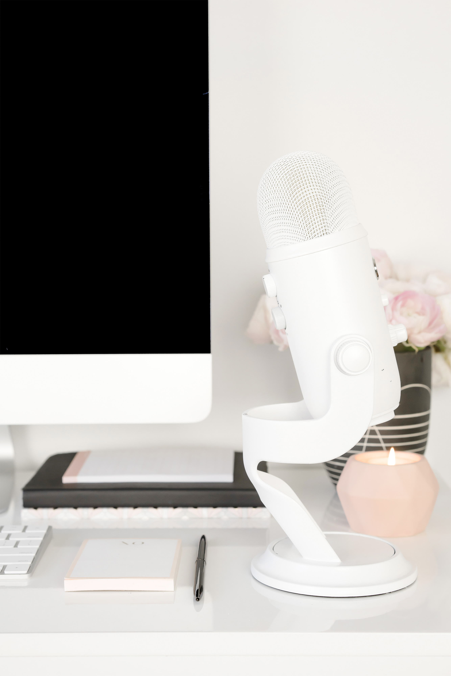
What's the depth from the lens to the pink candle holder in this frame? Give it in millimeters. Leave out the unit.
653

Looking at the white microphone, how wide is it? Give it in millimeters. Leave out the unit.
75

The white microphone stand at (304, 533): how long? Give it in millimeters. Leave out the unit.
176

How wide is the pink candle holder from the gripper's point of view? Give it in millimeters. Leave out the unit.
82

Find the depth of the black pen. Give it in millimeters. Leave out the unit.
588

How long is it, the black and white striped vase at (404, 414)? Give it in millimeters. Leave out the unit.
159

